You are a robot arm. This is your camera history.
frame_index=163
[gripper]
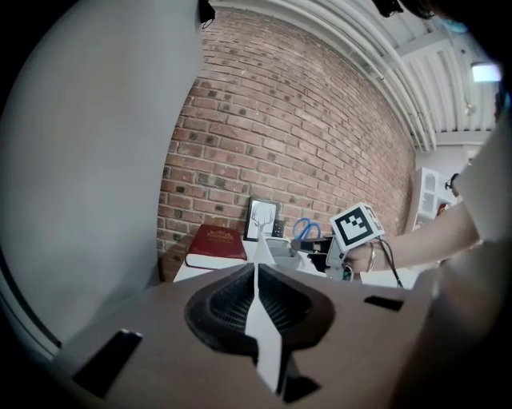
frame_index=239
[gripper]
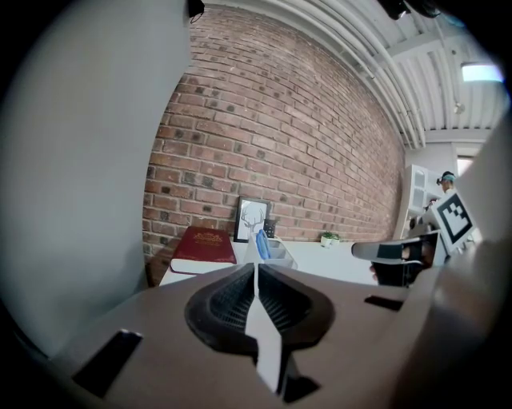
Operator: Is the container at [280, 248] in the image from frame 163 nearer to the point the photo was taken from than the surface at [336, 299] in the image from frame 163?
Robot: No.
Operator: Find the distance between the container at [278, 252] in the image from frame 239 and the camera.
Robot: About 12.8 inches from the camera.
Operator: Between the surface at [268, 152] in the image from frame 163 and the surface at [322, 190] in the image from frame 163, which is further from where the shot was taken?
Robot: My answer is the surface at [322, 190] in the image from frame 163.
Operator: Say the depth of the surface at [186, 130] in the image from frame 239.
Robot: Close to 16.8 inches.
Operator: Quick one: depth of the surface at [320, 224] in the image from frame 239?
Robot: The depth is 28.7 inches.
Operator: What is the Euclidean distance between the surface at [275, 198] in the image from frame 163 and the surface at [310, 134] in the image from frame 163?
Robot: Around 16.7 inches, point to point.
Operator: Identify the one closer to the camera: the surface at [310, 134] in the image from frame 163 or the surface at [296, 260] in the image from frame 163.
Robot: The surface at [296, 260] in the image from frame 163.
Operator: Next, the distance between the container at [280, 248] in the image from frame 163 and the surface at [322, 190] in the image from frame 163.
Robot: 19.4 inches or so.
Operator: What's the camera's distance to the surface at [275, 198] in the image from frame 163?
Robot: 23.6 inches or so.
